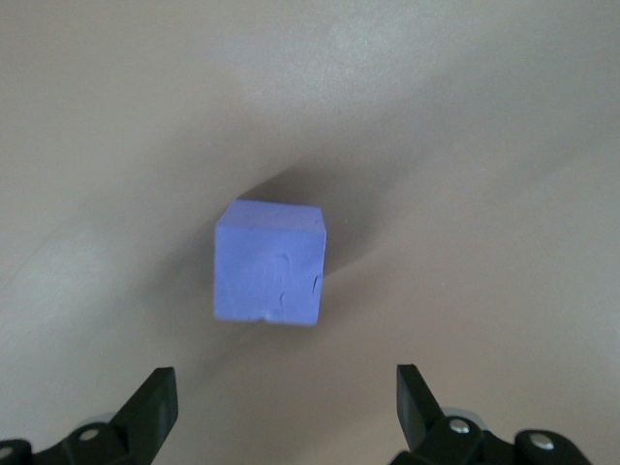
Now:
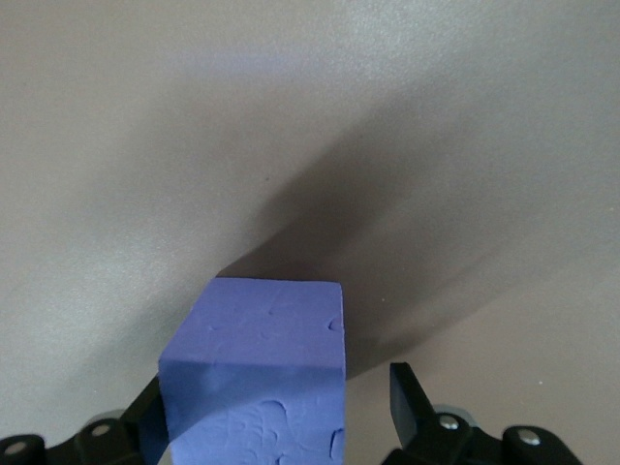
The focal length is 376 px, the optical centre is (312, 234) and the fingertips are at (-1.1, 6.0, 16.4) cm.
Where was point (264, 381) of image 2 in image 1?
[279, 241]
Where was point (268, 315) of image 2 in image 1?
[277, 216]
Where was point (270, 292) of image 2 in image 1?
[275, 207]
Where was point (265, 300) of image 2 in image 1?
[273, 211]
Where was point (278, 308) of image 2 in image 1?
[282, 213]
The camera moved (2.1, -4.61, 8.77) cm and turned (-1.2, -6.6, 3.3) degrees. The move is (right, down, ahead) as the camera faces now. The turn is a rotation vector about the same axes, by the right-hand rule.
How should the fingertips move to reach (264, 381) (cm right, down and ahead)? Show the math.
Match in image 1: (279, 241)
Lens distortion: small
Without the rotation = (279, 241) rotated by (1.2, 6.6, -3.3) degrees = (323, 234)
Parallax in y = 234 − 381 = -147 px
Pixels from centre = 234 − 234 = 0 px
Depth = (focal length × move down − pixels from centre × move ahead) ÷ parallax = (376 × (-4.61) − 0 × 8.77) ÷ (-147) = (-1733.36 − 0) ÷ (-147) = -1733.36 ÷ (-147) = 11.8 cm
Right of the camera = (x − centre x) × depth ÷ focal length = (264 − 312) × 11.8 ÷ 376 = -1.5 cm
Down from the camera = (y − centre y) × depth ÷ focal length = (381 − 234) × 11.8 ÷ 376 = 4.6 cm
Offset = (right, down, depth) − fingertips = (-1.5, 4.6, 11.8) − (-1.1, 6.0, 16.4) = (-0.4, -1.4, -4.6) cm
Between the fingers? no
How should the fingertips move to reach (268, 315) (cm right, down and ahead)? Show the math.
Match in image 1: (277, 216)
Lens distortion: small
Without the rotation = (277, 216) rotated by (1.2, 6.6, -3.3) degrees = (319, 209)
Parallax in y = 209 − 315 = -106 px
Pixels from centre = 209 − 234 = -25 px
Depth = (focal length × move down − pixels from centre × move ahead) ÷ parallax = (376 × (-4.61) − (-25) × 8.77) ÷ (-106) = (-1733.36 − (-219.25)) ÷ (-106) = -1514.11 ÷ (-106) = 14.3 cm
Right of the camera = (x − centre x) × depth ÷ focal length = (268 − 312) × 14.3 ÷ 376 = -1.7 cm
Down from the camera = (y − centre y) × depth ÷ focal length = (315 − 234) × 14.3 ÷ 376 = 3.1 cm
Offset = (right, down, depth) − fingertips = (-1.7, 3.1, 14.3) − (-1.1, 6.0, 16.4) = (-0.6, -2.9, -2.1) cm
Between the fingers? no
